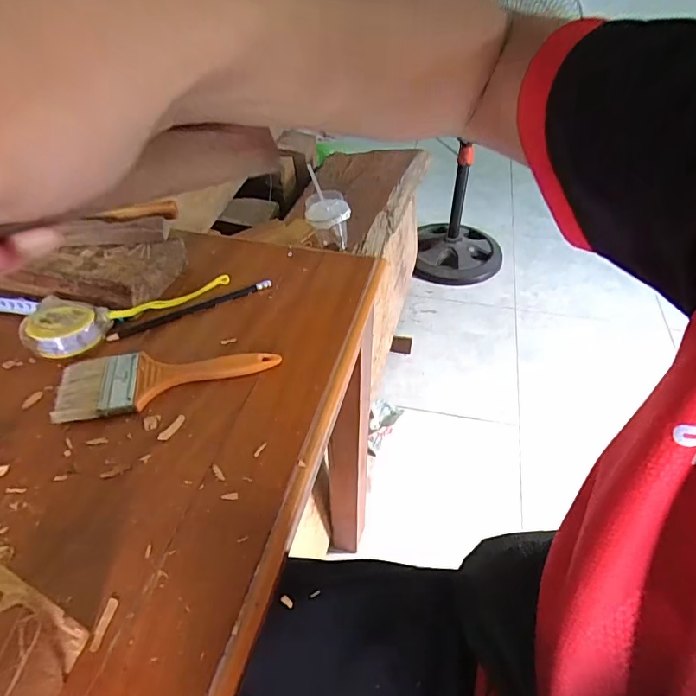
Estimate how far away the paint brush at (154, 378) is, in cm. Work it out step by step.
Edges: (55, 396), (281, 357)
Real span across the view ≈ 20.9 cm
Apparent span = √((281 - 55)² + (396 - 357)²) = 229 px
Focal length ≈ 490 px
Distance = focal length · real span / apparent span = 490 · 20.9 / 229 = 44.7 cm
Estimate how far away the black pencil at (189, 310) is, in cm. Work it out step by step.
Edges: (107, 335), (271, 286)
Real span across the view ≈ 18.2 cm
Apparent span = √((271 - 107)² + (335 - 286)²) = 171 px
Distance = focal length · real span / apparent span = 490 · 18.2 / 171 = 52.2 cm
